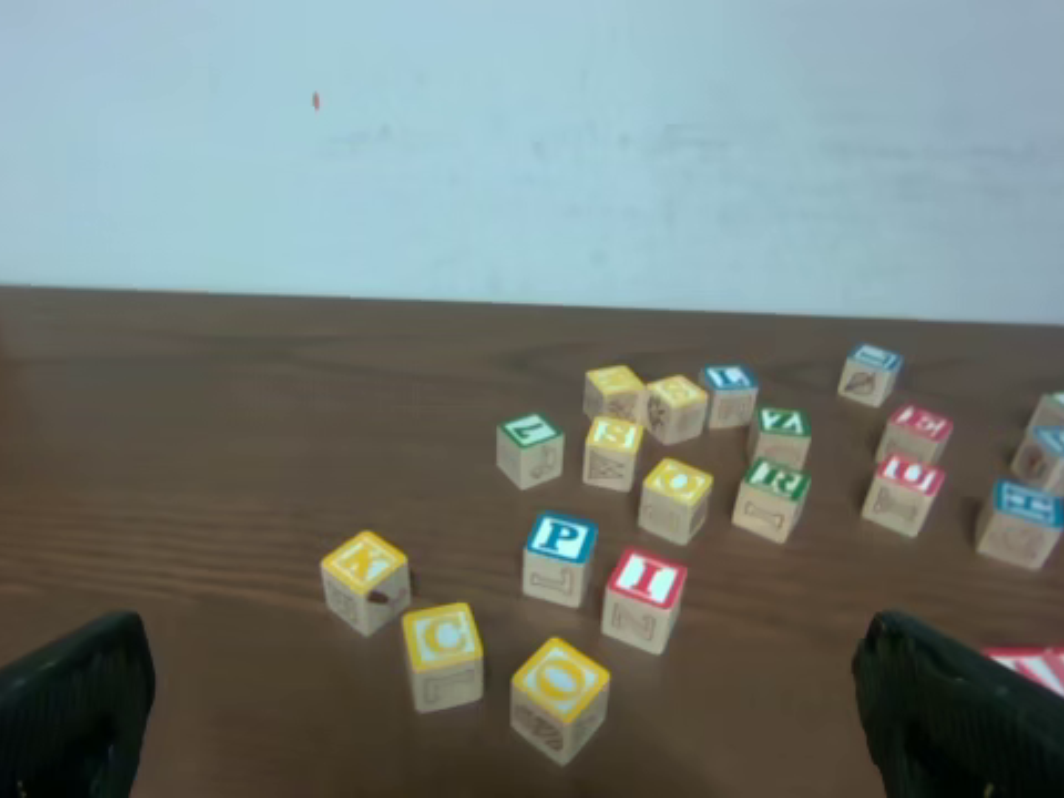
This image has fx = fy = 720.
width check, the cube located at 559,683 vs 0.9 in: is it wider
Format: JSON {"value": true}
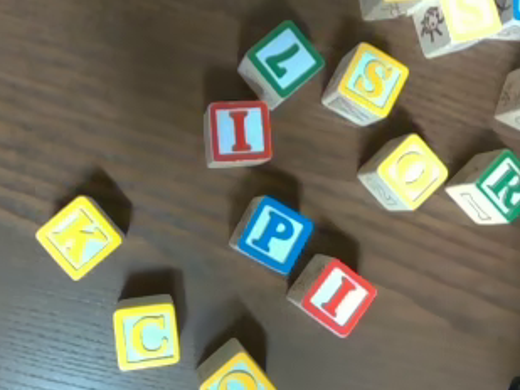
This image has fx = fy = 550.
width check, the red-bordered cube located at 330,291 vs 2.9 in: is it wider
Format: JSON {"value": false}
